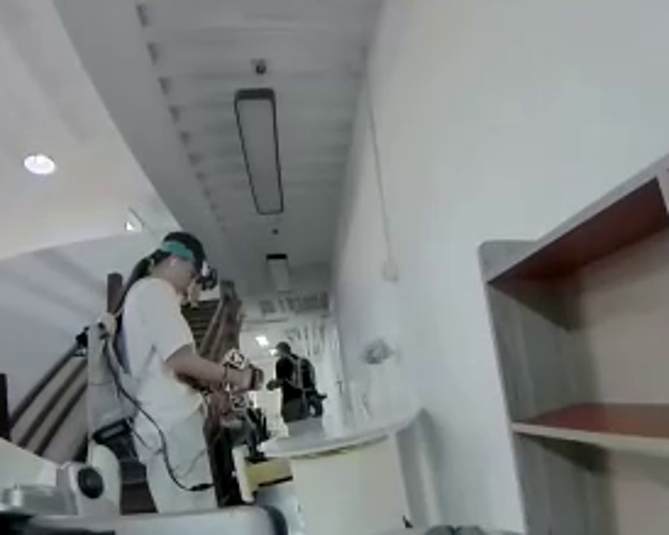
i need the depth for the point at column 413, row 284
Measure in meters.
around 1.277 m
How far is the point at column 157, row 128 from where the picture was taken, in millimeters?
around 2297 mm
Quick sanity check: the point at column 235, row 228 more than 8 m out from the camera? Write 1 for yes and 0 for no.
0
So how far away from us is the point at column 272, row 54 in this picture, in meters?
around 1.999 m
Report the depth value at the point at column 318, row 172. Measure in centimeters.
around 306.2 cm
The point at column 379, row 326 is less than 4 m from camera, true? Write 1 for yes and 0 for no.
1
